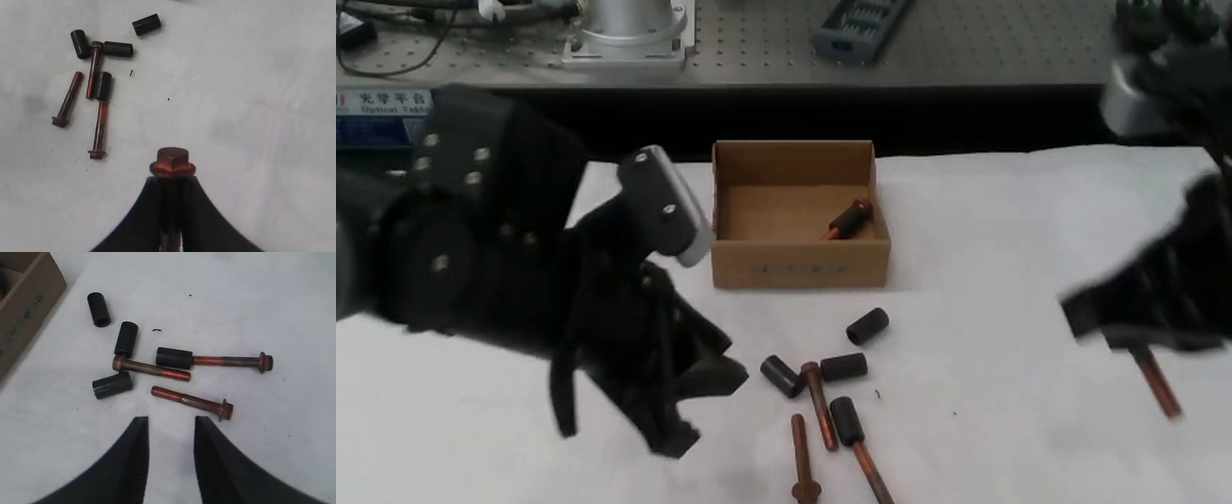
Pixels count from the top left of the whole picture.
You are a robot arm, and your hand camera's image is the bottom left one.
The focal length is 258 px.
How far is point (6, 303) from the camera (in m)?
0.23
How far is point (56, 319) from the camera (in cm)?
27.7
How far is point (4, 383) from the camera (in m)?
0.25
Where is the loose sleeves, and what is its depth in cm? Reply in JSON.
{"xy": [111, 385], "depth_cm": 23.0}
